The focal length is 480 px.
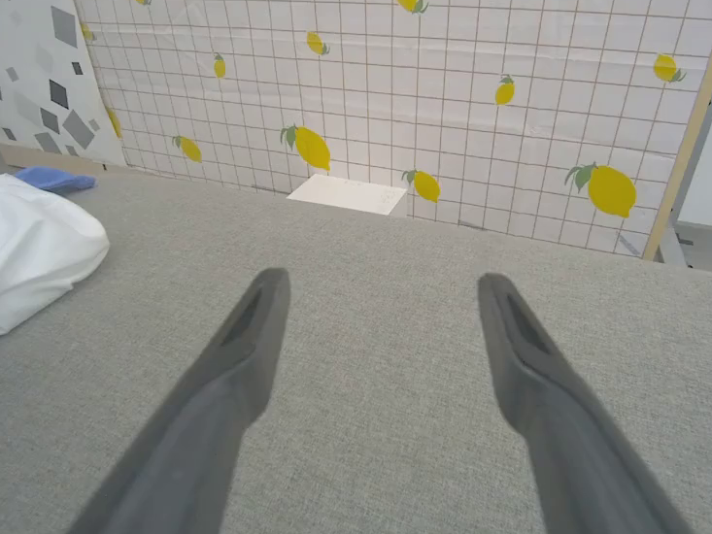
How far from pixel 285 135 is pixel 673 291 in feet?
2.768

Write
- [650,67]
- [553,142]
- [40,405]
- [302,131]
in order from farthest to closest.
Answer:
1. [302,131]
2. [553,142]
3. [650,67]
4. [40,405]

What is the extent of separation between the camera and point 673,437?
9.26 inches

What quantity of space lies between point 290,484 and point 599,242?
813 mm

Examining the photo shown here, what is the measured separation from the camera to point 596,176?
0.810 m

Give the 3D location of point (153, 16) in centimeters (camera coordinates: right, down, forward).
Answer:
(-43.1, -53.4, 99.4)

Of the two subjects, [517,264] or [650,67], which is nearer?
[517,264]

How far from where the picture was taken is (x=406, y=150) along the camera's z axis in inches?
36.64

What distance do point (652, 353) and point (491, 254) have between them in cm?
13.7

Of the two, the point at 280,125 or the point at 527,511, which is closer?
the point at 527,511

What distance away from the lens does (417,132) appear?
903 mm

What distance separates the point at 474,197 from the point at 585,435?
2.950 feet

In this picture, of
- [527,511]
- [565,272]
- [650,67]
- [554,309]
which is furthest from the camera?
[650,67]

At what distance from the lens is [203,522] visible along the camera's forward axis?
0.065 m

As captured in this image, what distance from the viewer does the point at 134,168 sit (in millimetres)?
1270

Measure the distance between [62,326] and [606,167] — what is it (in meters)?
0.810

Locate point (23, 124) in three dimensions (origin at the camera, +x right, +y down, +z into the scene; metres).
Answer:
(-0.973, -0.417, 1.380)

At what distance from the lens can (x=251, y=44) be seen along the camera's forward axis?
3.077 ft

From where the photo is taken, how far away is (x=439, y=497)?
0.216 metres

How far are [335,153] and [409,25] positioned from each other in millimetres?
301

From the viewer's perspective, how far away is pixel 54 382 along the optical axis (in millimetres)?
281

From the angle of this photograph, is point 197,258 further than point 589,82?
No

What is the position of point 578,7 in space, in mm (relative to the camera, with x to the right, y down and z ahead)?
(335, -391, 687)
